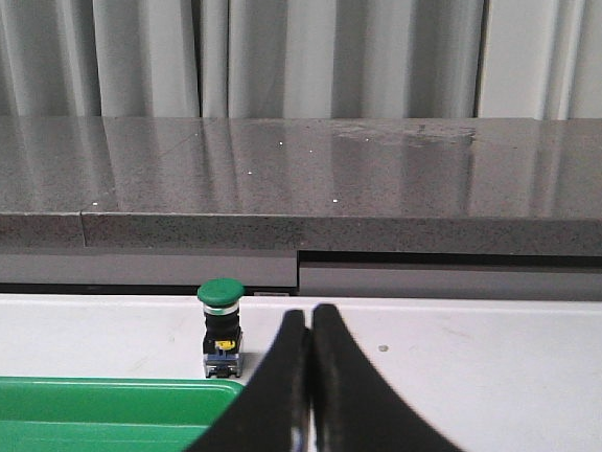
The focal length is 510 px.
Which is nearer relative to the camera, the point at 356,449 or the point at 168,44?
the point at 356,449

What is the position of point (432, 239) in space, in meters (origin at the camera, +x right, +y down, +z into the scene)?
(0.136, 0.013, 0.533)

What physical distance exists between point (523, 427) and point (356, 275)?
22.8 cm

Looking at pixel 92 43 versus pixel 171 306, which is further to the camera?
pixel 92 43

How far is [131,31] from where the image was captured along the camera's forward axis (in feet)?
3.577

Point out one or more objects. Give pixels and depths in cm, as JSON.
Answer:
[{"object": "green button", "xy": [222, 328], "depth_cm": 42.8}]

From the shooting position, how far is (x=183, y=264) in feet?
1.893

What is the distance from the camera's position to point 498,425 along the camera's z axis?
393 millimetres

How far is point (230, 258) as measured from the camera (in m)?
0.571

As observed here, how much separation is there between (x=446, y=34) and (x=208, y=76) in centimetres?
50.8

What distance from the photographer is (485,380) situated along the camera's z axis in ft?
1.447

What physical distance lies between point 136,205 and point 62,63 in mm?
723

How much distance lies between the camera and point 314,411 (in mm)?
94

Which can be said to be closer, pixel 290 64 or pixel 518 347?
pixel 518 347

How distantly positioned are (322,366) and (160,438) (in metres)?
0.338

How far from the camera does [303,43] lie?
3.567 feet

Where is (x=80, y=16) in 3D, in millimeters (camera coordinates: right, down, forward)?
(-459, -437, 1070)

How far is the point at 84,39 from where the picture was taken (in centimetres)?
108.6
